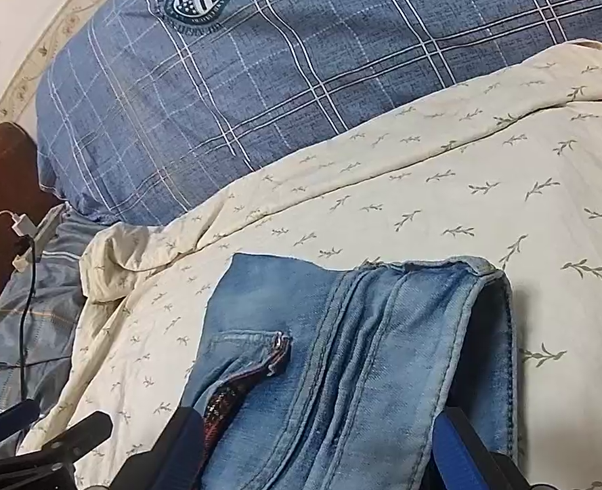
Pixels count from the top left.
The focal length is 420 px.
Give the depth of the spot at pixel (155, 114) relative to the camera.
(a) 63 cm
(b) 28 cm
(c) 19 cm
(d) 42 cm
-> (a)
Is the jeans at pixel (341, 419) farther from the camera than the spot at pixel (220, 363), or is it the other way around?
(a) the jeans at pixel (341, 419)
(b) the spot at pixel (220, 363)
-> (b)
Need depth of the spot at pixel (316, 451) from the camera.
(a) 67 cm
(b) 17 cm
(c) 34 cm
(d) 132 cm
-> (b)
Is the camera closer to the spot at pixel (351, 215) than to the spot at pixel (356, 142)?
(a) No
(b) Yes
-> (b)
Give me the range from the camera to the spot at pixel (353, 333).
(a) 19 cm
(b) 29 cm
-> (a)
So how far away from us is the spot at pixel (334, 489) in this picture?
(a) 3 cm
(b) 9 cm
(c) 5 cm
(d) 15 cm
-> (d)
